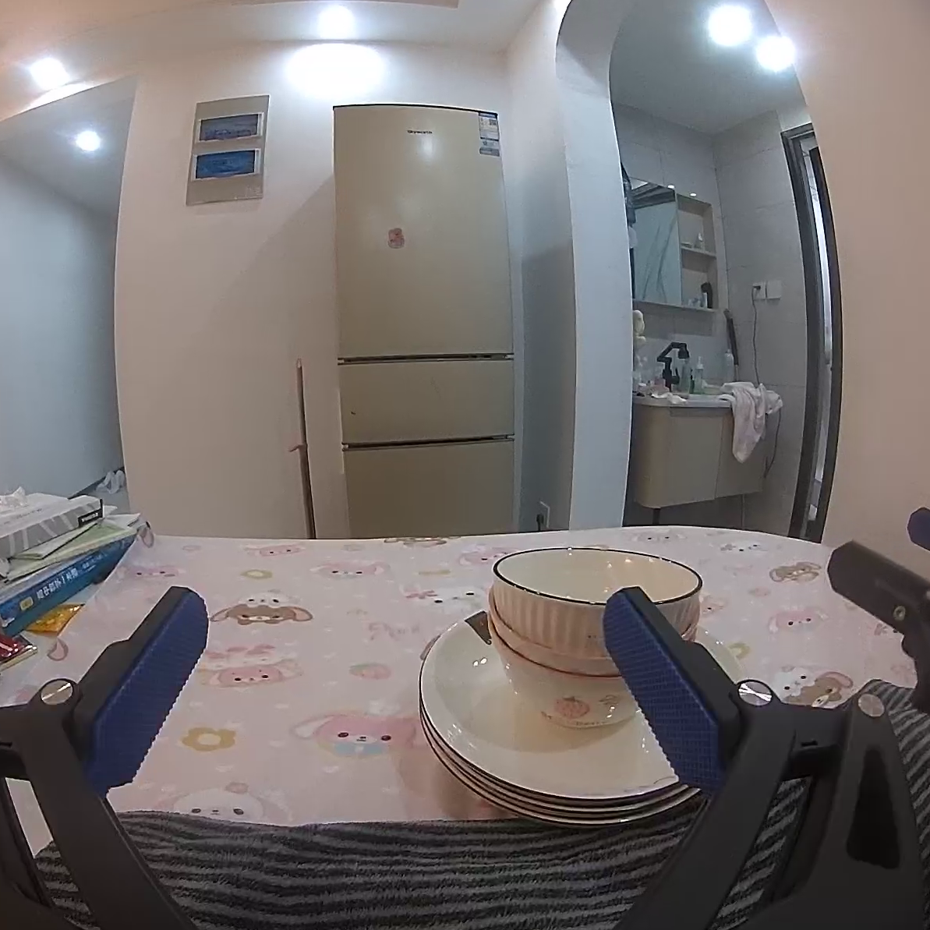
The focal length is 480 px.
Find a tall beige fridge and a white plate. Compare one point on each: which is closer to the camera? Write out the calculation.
Tall beige fridge: at (426, 373), depth ≈ 135.8 cm
White plate: at (468, 701), depth ≈ 27.1 cm
Compare the depths: 27.1 < 135.8
Closer to the camera: white plate
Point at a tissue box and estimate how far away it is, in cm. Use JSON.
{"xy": [5, 528], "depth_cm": 39.2}
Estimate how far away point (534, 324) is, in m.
1.798
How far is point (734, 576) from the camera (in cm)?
43.8
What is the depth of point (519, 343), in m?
1.927
